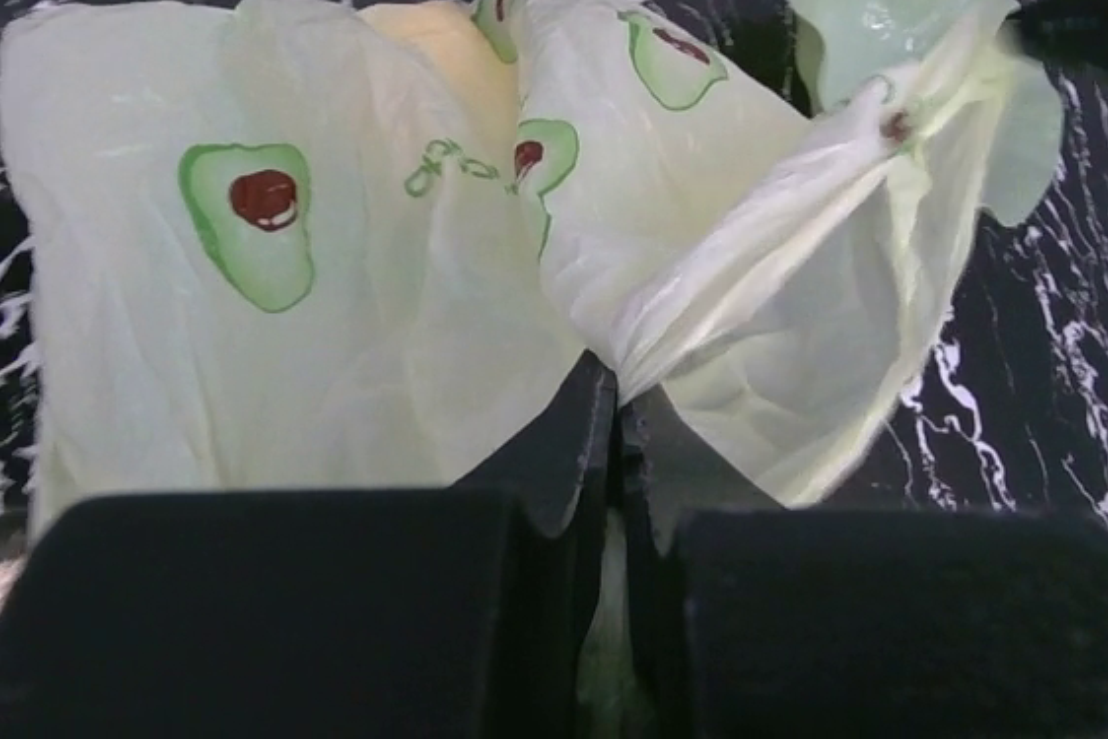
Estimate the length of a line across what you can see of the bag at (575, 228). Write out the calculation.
Real size ≈ 52.4 cm
Endpoints: (37, 275), (1041, 189)
Size in pixels = √((1041 − 37)² + (275 − 189)²) = 1008 px
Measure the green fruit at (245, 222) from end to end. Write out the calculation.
Real size ≈ 6.4 cm
Endpoints: (243, 147), (249, 300)
Size in pixels = √((249 − 243)² + (300 − 147)²) = 153 px
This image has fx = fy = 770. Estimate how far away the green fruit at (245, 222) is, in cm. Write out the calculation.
Depth = focal length × real size / size in pixels = 770 × 6.4 / 153 = 32.2 cm
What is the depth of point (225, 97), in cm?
32.0
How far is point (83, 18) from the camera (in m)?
0.312
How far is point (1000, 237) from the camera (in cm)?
55.6
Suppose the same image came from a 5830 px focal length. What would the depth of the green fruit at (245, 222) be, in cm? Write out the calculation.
Depth = focal length × real size / size in pixels = 5830 × 6.4 / 153 = 243.9 cm
